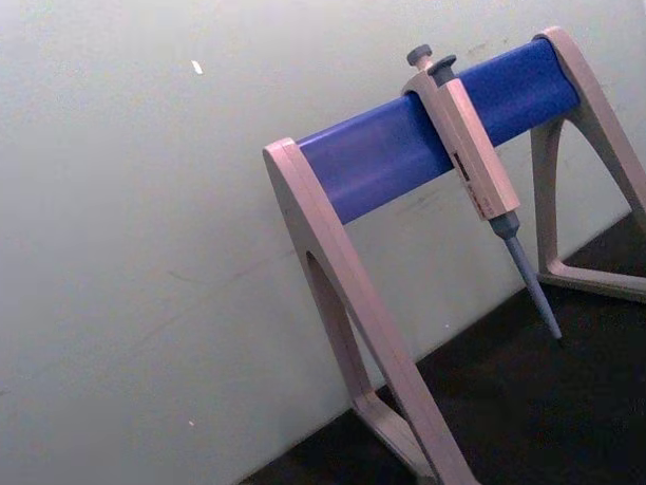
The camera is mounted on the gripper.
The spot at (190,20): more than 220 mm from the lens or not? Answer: yes
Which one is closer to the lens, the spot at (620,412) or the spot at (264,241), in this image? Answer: the spot at (620,412)
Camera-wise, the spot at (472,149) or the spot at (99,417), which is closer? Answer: the spot at (472,149)
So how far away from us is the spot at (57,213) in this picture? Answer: 323 mm
